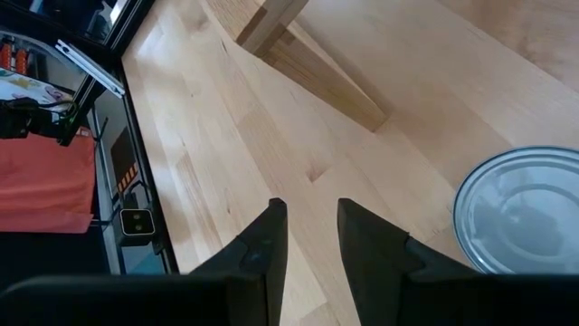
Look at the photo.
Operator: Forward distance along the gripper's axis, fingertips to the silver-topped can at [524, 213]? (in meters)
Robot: 0.051 m
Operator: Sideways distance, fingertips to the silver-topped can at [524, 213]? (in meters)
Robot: right 0.126 m
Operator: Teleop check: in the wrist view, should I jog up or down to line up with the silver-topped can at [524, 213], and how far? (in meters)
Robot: down 0.030 m
